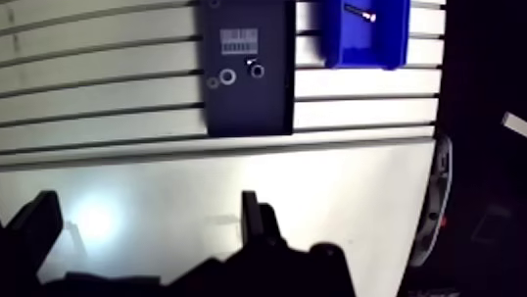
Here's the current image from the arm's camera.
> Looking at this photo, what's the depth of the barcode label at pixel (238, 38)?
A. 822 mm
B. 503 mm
B.
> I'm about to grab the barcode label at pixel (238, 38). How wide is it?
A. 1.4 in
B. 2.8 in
A.
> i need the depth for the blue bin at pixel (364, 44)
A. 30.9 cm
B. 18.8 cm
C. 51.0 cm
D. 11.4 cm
C.
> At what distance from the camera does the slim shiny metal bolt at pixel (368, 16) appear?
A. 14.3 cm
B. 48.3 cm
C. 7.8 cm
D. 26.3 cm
B.
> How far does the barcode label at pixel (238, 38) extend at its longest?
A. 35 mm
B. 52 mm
B.
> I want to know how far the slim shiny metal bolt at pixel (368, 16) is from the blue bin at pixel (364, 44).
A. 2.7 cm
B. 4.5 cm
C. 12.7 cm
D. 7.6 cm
B.
